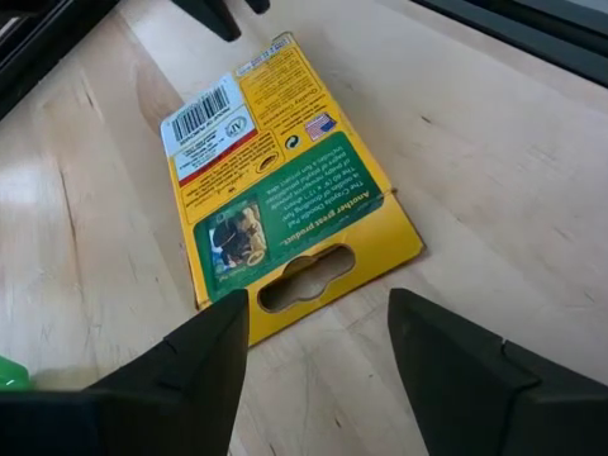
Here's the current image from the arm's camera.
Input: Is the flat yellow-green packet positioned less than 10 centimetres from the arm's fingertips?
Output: yes
